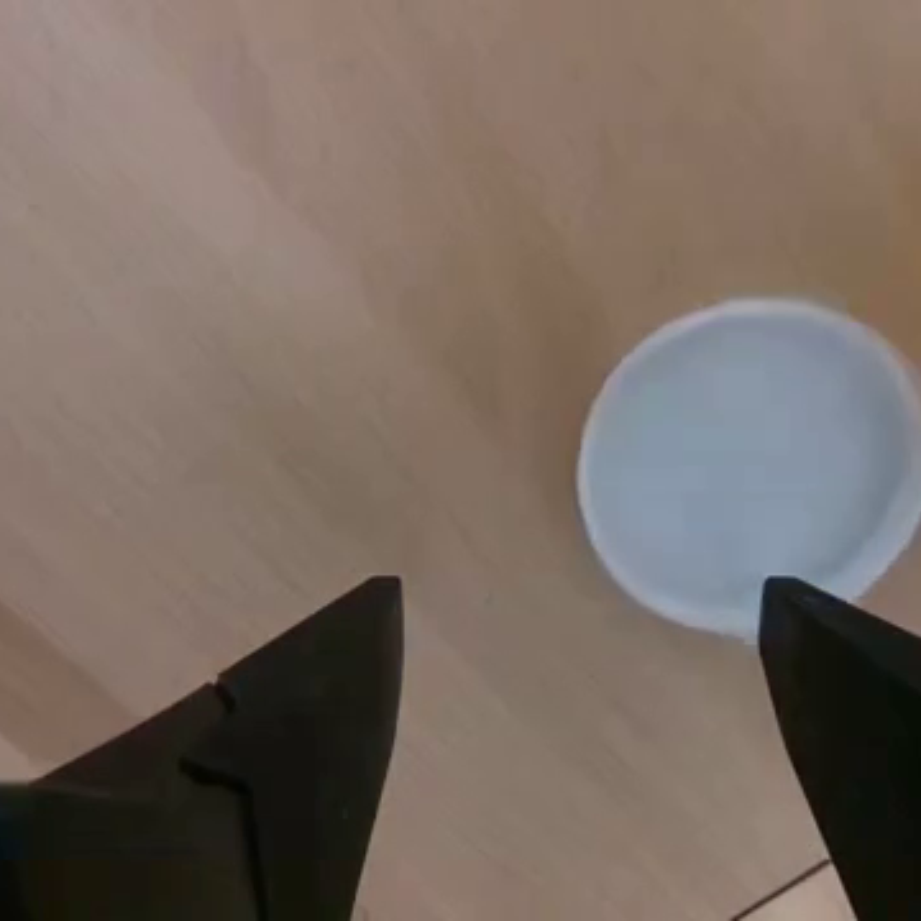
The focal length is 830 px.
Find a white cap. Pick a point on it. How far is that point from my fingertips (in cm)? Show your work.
Where the fingertips would meet: at (590, 607), depth ≈ 10.9 cm
White cap: at (758, 461), depth ≈ 11.9 cm
Forward = object depth - fingertip depth = 11.9 - 10.9 = 1.0 cm
Right of the fingertips ≈ 2.5 cm
Down from the fingertips ≈ -1.9 cm
Total distance = √(forward² + right² + down²) = √(1.0² + 2.5² + (-1.9)²) = 3.3 cm
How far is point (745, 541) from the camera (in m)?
0.123
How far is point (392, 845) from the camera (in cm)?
18.6
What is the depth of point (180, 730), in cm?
6.5
